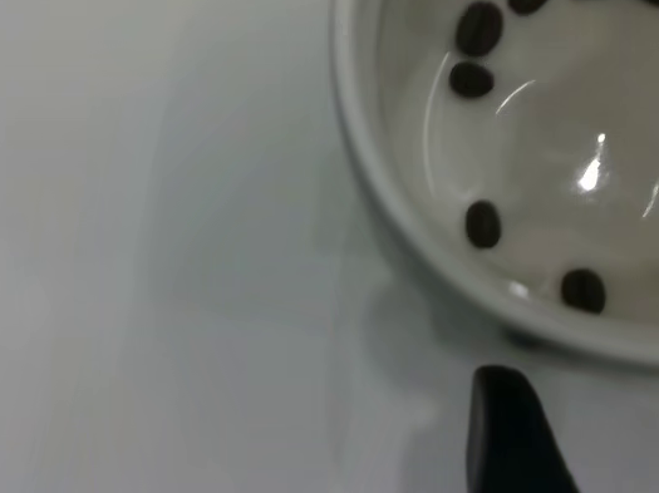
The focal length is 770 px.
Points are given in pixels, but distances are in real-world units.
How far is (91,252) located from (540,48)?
12.8 centimetres

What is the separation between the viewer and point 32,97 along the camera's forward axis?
0.218m

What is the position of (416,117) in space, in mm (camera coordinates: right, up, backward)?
(21, 32, -190)

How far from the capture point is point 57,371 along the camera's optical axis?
0.211 m

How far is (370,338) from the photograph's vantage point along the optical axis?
19.0cm

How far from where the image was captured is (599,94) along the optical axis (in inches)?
7.17

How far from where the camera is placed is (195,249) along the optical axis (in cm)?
20.4

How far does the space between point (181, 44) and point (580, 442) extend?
14.3cm

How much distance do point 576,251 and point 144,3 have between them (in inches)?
5.19

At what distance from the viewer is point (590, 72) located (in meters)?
0.183

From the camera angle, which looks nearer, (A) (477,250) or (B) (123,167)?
(A) (477,250)

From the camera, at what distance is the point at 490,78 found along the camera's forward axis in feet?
0.616

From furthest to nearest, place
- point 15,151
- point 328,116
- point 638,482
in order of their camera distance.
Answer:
point 15,151 > point 328,116 > point 638,482

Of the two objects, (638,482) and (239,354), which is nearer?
(638,482)

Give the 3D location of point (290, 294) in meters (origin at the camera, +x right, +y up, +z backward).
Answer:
(-0.010, -0.012, -0.196)

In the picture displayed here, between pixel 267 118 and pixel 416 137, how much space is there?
0.040m

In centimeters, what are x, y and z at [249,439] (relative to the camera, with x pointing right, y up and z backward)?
(-2.0, -4.9, -19.6)

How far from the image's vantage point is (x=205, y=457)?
199 millimetres

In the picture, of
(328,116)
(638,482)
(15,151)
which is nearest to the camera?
(638,482)

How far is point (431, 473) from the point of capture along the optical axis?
0.606 feet

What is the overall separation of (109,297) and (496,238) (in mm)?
103

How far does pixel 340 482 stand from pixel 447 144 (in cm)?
8.7
